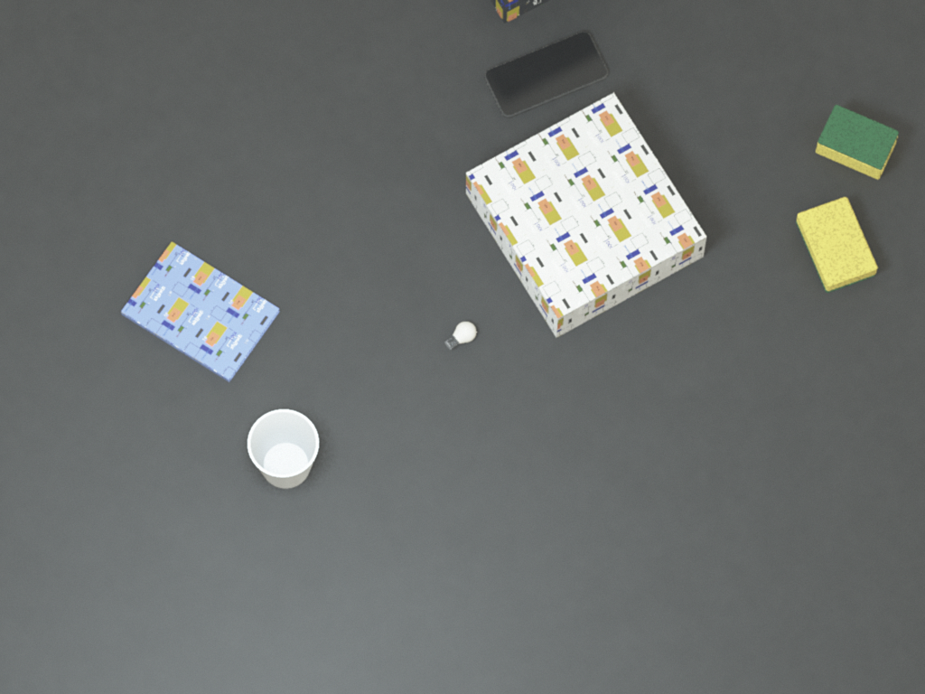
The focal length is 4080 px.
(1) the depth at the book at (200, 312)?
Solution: 5.4 m
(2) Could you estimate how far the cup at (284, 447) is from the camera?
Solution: 5.3 m
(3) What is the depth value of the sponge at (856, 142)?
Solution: 5.4 m
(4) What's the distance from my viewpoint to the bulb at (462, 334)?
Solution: 5.4 m
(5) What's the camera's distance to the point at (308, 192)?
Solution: 5.4 m
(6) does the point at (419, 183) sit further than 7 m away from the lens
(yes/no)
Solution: No
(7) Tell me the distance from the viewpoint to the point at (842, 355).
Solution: 5.4 m
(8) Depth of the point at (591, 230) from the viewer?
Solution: 5.3 m
